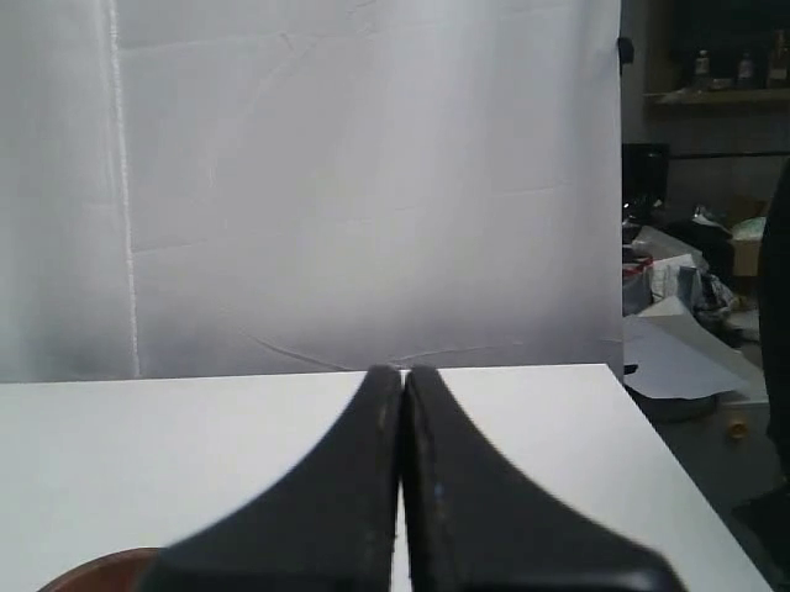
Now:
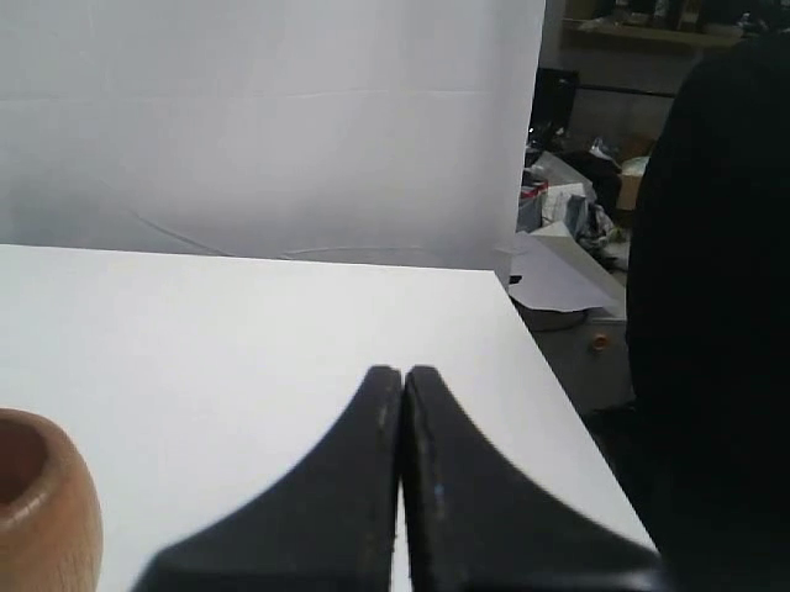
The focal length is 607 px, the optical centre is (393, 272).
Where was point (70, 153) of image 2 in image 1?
[196, 289]
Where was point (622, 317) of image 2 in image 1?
[760, 399]
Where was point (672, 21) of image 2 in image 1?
[759, 80]
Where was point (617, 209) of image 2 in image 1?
[735, 276]
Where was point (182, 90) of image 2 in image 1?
[288, 222]
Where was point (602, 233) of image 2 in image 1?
[723, 304]
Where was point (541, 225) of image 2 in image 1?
[652, 301]
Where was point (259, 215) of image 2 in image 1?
[364, 327]
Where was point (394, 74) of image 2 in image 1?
[479, 182]
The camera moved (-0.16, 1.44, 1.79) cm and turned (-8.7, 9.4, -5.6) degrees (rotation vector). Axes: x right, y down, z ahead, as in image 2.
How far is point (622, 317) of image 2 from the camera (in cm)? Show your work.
Match in image 1: (760, 399)
Lens distortion: small
With the camera's turn undone = (760, 399) rotated by (8.7, -9.4, 5.6) degrees = (621, 326)
Shift in y = 326 − 317 = 9 px, too small to triangulate
Depth by eye ≈ 100.9 cm
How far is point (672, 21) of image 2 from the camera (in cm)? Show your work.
Match in image 1: (759, 80)
Lens distortion: small
With the camera's turn undone = (759, 80) rotated by (8.7, -9.4, 5.6) degrees = (670, 26)
Shift in y = 26 − 21 = 5 px, too small to triangulate
Depth by eye ≈ 279.4 cm
